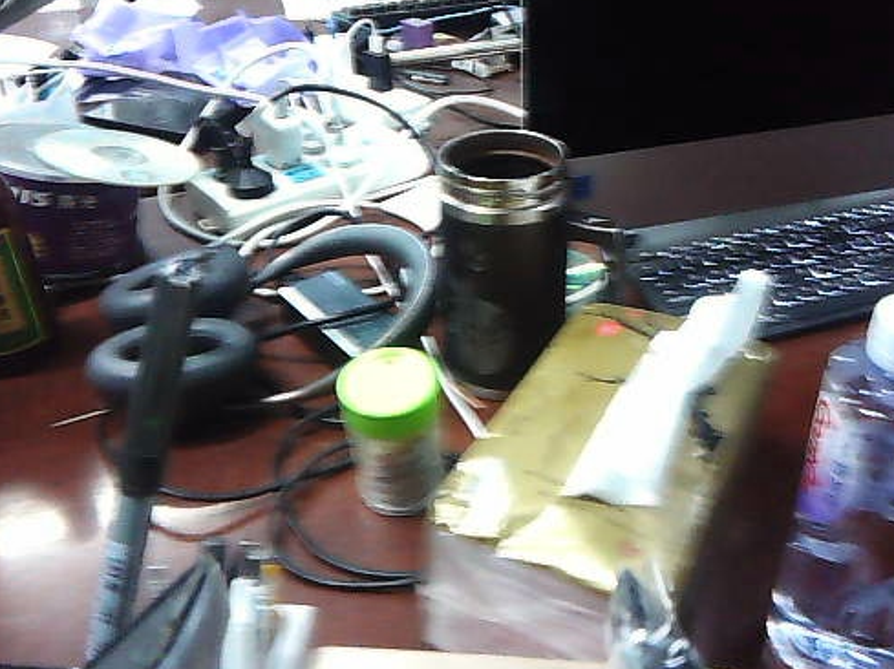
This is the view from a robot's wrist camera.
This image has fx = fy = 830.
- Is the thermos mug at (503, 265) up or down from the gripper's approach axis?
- down
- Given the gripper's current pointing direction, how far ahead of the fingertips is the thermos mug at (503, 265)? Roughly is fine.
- approximately 35cm
